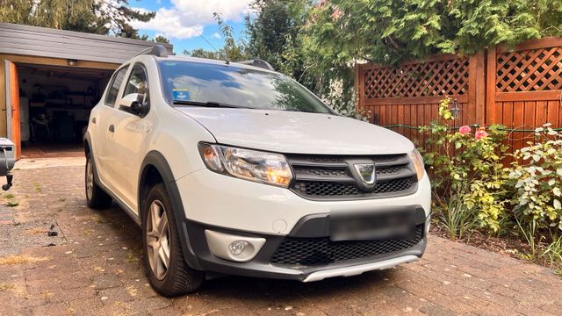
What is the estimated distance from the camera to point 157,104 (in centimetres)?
313

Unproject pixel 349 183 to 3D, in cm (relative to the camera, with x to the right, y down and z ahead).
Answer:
(40, 15, 252)

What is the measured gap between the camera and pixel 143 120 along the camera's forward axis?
3.26 m

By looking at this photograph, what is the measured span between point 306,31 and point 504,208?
4.53m

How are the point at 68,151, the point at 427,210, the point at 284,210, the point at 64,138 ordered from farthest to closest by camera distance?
the point at 64,138 → the point at 68,151 → the point at 427,210 → the point at 284,210

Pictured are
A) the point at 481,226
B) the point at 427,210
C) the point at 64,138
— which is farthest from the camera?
the point at 64,138

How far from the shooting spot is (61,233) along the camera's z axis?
166 inches

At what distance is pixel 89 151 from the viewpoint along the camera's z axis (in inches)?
200

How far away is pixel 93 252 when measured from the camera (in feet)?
12.0

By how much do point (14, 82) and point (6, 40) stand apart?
104cm

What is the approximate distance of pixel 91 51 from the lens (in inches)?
475

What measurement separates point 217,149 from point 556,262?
10.4 feet

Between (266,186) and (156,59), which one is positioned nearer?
(266,186)

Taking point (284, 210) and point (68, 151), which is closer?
point (284, 210)

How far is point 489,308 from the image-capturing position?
2818 mm

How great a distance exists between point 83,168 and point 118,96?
5.81m

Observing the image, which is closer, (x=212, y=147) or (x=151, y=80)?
(x=212, y=147)

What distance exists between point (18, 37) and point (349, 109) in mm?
9022

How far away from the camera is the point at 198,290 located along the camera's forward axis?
287cm

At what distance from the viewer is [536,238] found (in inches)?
166

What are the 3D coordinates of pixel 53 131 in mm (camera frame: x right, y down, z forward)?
(-9805, -1152, 18562)

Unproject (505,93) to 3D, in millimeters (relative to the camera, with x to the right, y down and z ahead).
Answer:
(2444, -703, 4699)

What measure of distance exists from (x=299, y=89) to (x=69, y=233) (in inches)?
104
